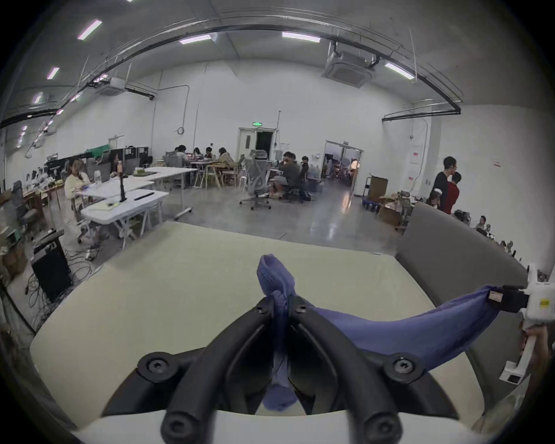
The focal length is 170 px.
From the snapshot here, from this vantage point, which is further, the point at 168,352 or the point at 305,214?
the point at 305,214

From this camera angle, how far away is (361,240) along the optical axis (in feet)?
8.807

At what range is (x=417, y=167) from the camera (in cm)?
538.3

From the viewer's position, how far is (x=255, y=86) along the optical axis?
521.5cm

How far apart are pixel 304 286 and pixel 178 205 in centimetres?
301.6

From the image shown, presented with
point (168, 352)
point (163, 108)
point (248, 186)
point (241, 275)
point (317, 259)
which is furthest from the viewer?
point (163, 108)

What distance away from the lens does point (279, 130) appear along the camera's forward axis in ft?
19.471

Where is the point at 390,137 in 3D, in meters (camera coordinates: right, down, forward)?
(4.974, -3.770, 5.765)

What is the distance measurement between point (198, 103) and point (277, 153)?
4048 millimetres

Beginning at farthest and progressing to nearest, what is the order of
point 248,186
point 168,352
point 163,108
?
point 163,108, point 248,186, point 168,352

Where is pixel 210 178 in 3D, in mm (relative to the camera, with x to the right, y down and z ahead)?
(-1892, -1217, 4397)

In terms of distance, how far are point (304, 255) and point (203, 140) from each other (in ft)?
22.545

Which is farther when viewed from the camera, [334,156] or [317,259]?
[334,156]

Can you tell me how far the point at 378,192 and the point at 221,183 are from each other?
4872 mm

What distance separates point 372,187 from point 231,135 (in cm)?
550.5

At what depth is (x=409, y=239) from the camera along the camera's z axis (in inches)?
40.96

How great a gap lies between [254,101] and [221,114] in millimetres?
1387

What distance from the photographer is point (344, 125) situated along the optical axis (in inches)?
227.51

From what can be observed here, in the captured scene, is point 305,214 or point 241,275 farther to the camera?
point 305,214

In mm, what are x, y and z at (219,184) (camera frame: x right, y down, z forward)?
(-1606, -1042, 4451)

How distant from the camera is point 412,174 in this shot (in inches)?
224.13

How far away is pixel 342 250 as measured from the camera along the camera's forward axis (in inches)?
47.16

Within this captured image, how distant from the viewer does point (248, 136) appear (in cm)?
606.8
